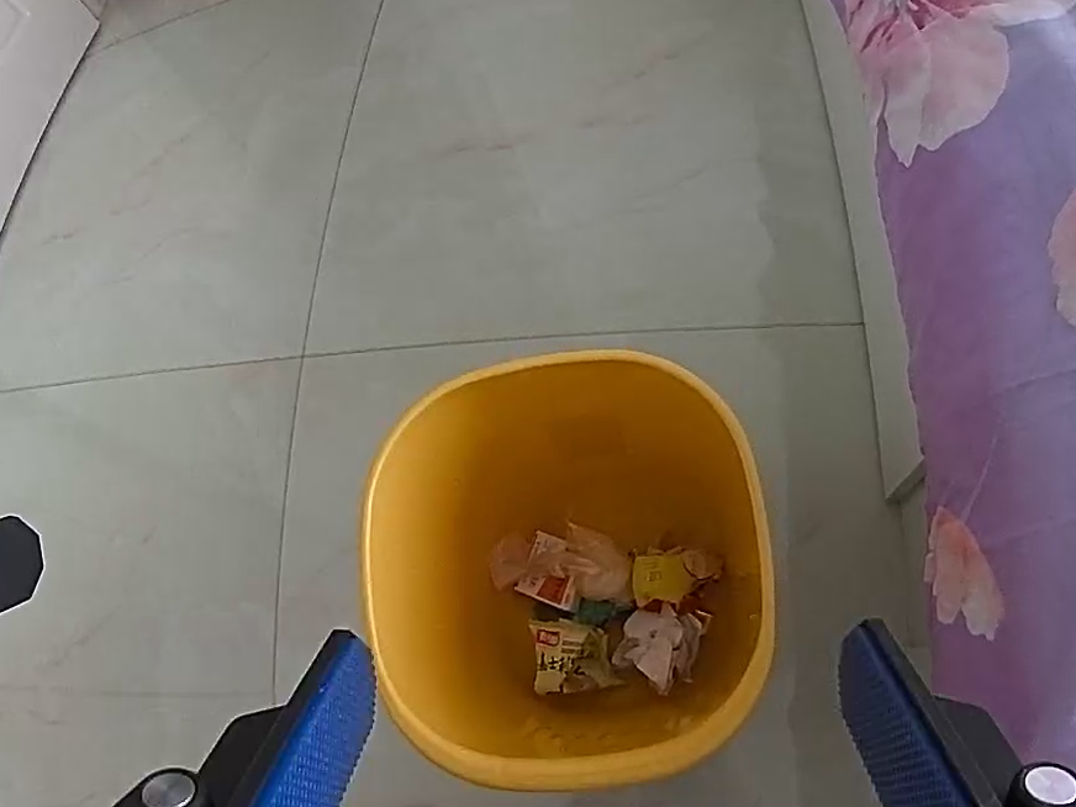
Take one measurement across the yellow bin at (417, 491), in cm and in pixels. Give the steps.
Actual size: about 22.7 cm
Edges: (539, 355), (592, 791)
Apparent size = sqrt((592 - 539)^2 + (791 - 355)^2) = 439 px
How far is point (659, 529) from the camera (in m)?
0.586
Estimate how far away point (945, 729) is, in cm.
8.6
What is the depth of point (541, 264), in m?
0.859
